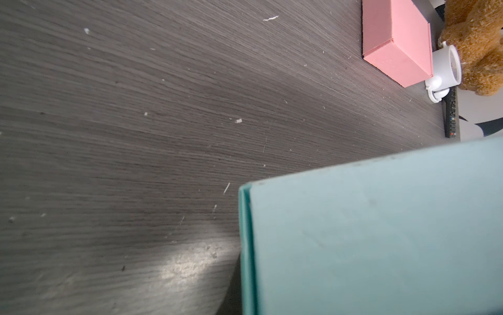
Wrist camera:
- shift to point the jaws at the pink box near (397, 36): 0.20 m to the right / 0.11 m up
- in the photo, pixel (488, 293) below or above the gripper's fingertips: below
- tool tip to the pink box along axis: 0.23 m
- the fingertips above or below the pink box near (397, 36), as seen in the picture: below
